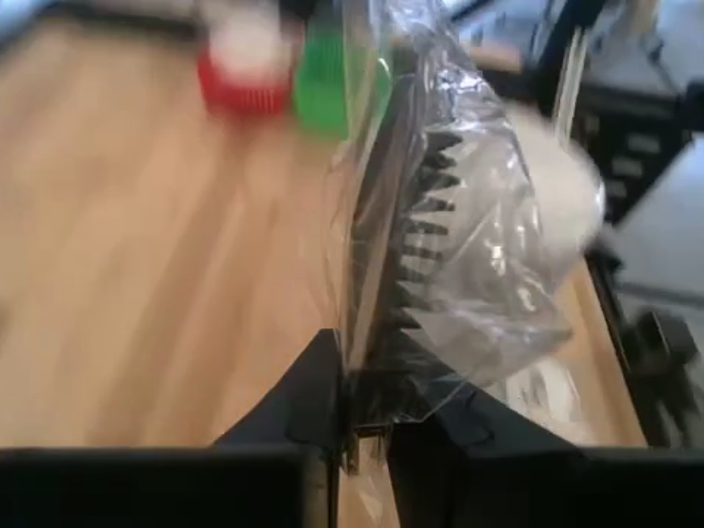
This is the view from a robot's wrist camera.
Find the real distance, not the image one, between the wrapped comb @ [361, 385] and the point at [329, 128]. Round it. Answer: Around 53 centimetres
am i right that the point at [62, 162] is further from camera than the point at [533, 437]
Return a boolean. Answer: True
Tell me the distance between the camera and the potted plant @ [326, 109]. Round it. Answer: Not in view
